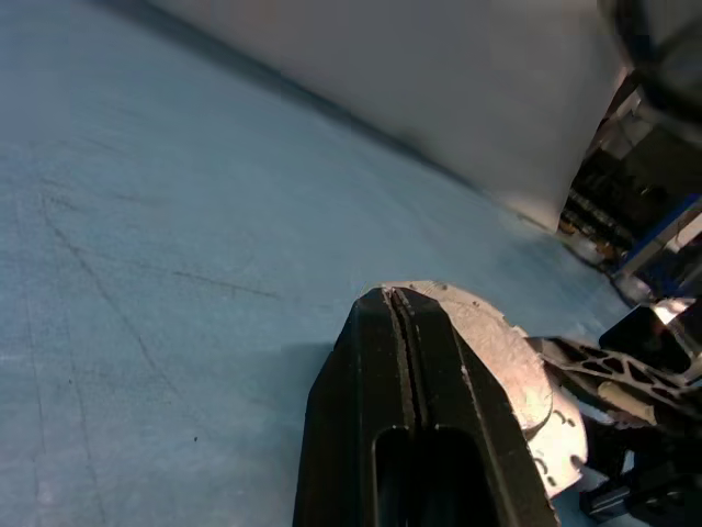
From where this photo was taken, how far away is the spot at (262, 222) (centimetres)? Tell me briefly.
Approximately 23.9 centimetres.
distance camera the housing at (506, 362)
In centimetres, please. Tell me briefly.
Maybe 12.2 centimetres.
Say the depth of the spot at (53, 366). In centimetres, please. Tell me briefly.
Maybe 11.2 centimetres.
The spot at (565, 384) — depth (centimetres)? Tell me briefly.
Its depth is about 15.2 centimetres.
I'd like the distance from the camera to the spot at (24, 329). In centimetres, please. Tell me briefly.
11.4 centimetres from the camera.
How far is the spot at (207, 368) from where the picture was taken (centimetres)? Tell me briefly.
Roughly 14.0 centimetres from the viewpoint.
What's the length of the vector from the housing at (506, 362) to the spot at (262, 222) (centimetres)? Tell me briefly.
Somewhere around 15.7 centimetres.
